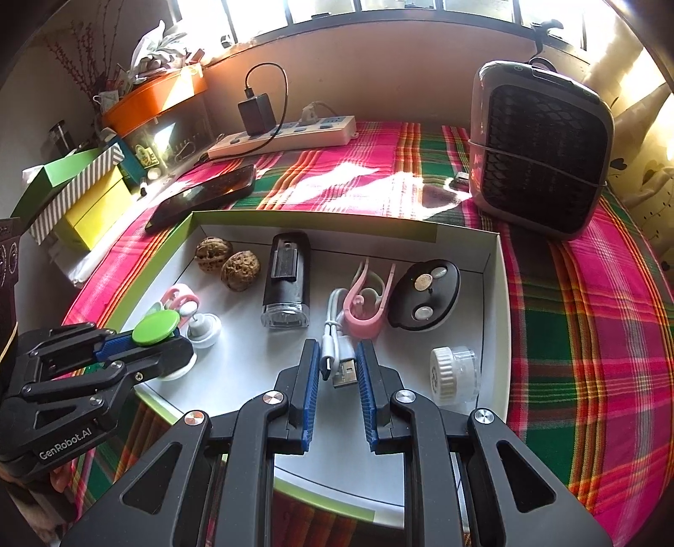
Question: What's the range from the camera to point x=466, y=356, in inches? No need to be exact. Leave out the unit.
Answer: 4

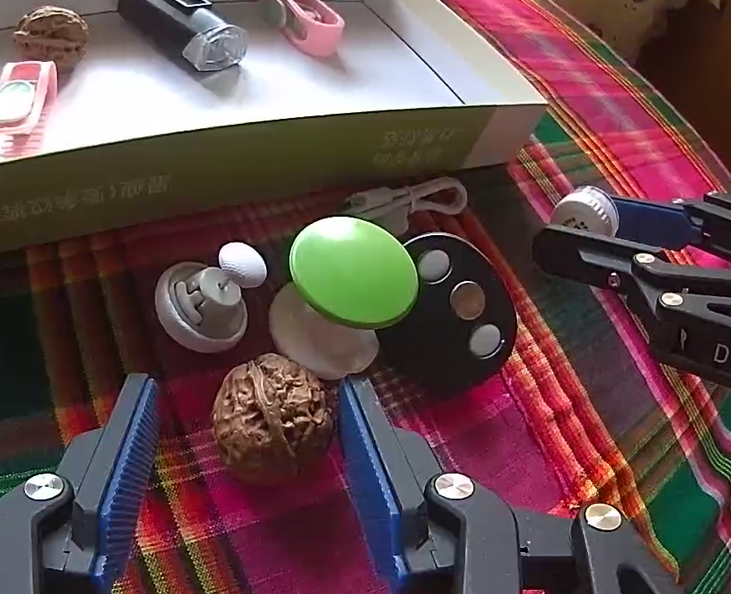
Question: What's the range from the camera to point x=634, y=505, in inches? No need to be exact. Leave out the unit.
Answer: 6

